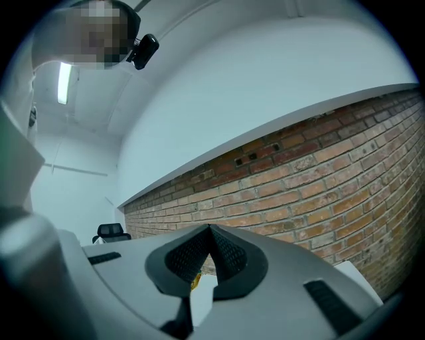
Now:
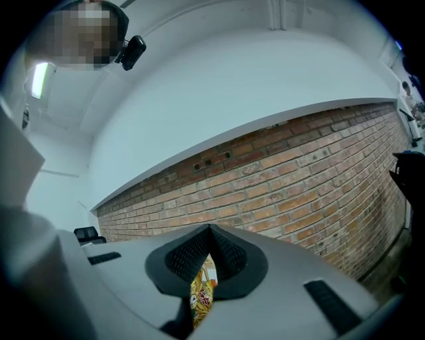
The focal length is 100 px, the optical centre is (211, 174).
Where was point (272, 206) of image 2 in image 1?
[327, 208]
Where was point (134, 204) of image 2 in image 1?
[164, 203]
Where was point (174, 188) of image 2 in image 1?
[212, 187]
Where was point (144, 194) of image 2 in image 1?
[175, 192]
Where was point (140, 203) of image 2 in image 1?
[170, 202]
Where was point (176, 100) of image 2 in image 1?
[211, 90]
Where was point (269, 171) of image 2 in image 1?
[324, 166]
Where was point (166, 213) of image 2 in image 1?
[200, 214]
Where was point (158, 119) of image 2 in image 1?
[191, 111]
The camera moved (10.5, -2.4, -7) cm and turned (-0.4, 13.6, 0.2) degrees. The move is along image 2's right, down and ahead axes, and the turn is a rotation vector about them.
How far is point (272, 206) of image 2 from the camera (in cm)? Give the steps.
Match in image 1: (327, 208)
Lens distortion: too large to triangulate
Estimated depth ≈ 43.3 cm
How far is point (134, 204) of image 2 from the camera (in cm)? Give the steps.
Match in image 1: (164, 203)
Lens distortion: too large to triangulate
Estimated depth ≈ 75.4 cm
